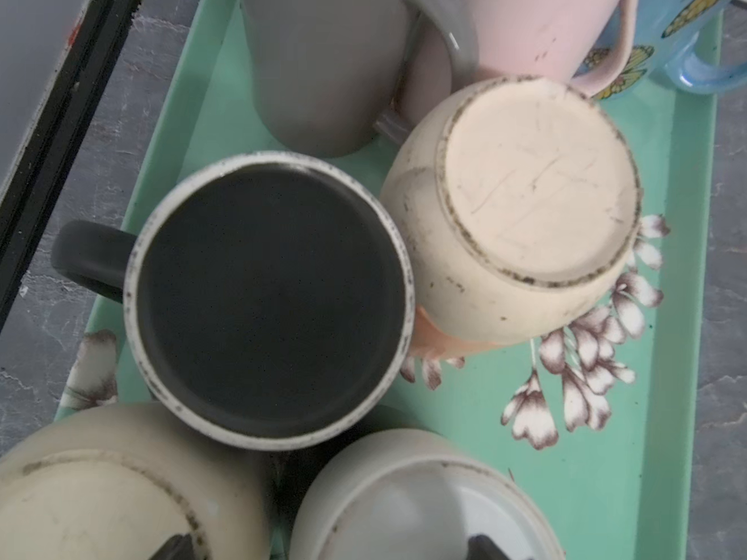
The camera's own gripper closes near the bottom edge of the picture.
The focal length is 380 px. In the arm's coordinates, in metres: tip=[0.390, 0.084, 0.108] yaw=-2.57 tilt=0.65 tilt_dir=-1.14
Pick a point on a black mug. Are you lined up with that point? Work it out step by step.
Black mug: at (267, 295)
Where the gripper would land if lowered vertically: (327, 554)
Error right in the picture: about -0.016 m
Error up in the picture: about 0.062 m
Picture right, in the arm's axes = (cos(yaw), sin(yaw)) = (cos(-2.57), sin(-2.57)) = (-0.841, -0.541)
Picture up, in the arm's axes = (-sin(yaw), cos(yaw)) = (0.541, -0.841)
Move = error right * picture right + error up * picture up = -0.016 * (-0.841, -0.541) + 0.062 * (0.541, -0.841) = (0.047, -0.043) m
New position = tip + move = (0.390, 0.084) + (0.047, -0.043) = (0.437, 0.041) m
Distance to move = sqrt(0.047^2 + (-0.043)^2) = 0.064 m
Lined up (within 0.02 m)? 0.064 >= 0.02, so no
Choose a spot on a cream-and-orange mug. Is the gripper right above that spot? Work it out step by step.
Cream-and-orange mug: at (539, 182)
Where the gripper would land if lowered vertically: (327, 554)
Error right in the picture: about 0.069 m
Error up in the picture: about 0.097 m
Picture right, in the arm's axes = (cos(yaw), sin(yaw)) = (cos(-2.57), sin(-2.57)) = (-0.841, -0.541)
Picture up, in the arm's axes = (-sin(yaw), cos(yaw)) = (0.541, -0.841)
Move = error right * picture right + error up * picture up = 0.069 * (-0.841, -0.541) + 0.097 * (0.541, -0.841) = (-0.006, -0.119) m
New position = tip + move = (0.390, 0.084) + (-0.006, -0.119) = (0.384, -0.035) m
Distance to move = sqrt((-0.006)^2 + (-0.119)^2) = 0.119 m
Lined up (within 0.02 m)? 0.119 >= 0.02, so no
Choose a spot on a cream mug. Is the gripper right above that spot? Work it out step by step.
Cream mug: at (66, 554)
Where the gripper would land if lowered vertically: (327, 554)
Error right in the picture: about -0.061 m
Error up in the picture: about 0.002 m
Picture right, in the arm's axes = (cos(yaw), sin(yaw)) = (cos(-2.57), sin(-2.57)) = (-0.841, -0.541)
Picture up, in the arm's axes = (-sin(yaw), cos(yaw)) = (0.541, -0.841)
Move = error right * picture right + error up * picture up = -0.061 * (-0.841, -0.541) + 0.002 * (0.541, -0.841) = (0.052, 0.031) m
New position = tip + move = (0.390, 0.084) + (0.052, 0.031) = (0.442, 0.115) m
Distance to move = sqrt(0.052^2 + 0.031^2) = 0.061 m
Lined up (within 0.02 m)? 0.061 >= 0.02, so no
